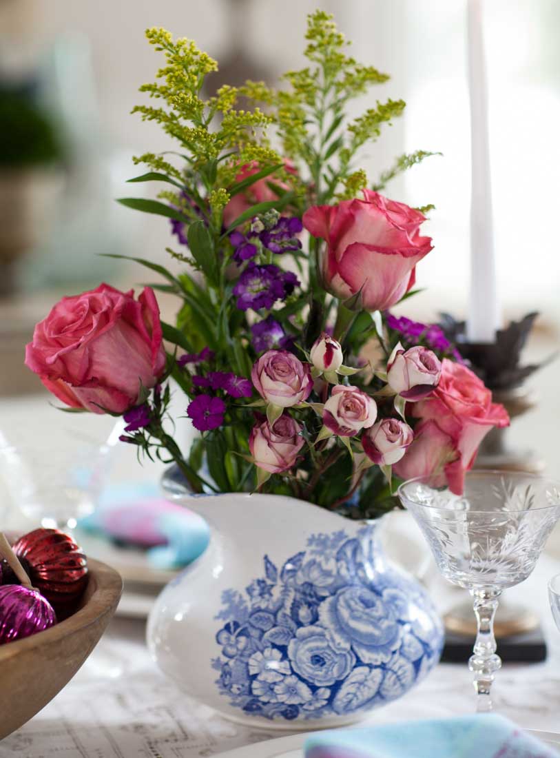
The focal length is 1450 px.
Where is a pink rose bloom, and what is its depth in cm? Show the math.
Position in the image: (99, 348)
Opposite edges: (36, 372), (160, 325)
Apparent size = sqrt((160 - 36)^2 + (372 - 325)^2) = 133 px
Actual size ≈ 6.5 cm
Distance = focal length * actual size / apparent size = 1450 * 6.5 / 133 = 70.9 cm
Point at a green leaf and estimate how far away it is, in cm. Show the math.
Position in the image: (149, 266)
Opposite edges: (99, 253), (182, 287)
Apparent size = sqrt((182 - 99)^2 + (287 - 253)^2) = 90 px
Actual size ≈ 4.7 cm
Distance = focal length * actual size / apparent size = 1450 * 4.7 / 90 = 75.7 cm
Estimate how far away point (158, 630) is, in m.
0.767
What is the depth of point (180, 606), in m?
0.765
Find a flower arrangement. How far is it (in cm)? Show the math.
Position in the image: (275, 300)
Opposite edges: (189, 42), (329, 508)
Apparent size = sqrt((329 - 189)^2 + (508 - 42)^2) = 487 px
Actual size ≈ 24.5 cm
Distance = focal length * actual size / apparent size = 1450 * 24.5 / 487 = 72.9 cm
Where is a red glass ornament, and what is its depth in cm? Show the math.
Position in the image: (53, 565)
Opposite edges: (29, 531), (77, 599)
Apparent size = sqrt((77 - 29)^2 + (599 - 531)^2) = 83 px
Actual size ≈ 4.2 cm
Distance = focal length * actual size / apparent size = 1450 * 4.2 / 83 = 73.4 cm
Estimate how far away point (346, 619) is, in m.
0.742
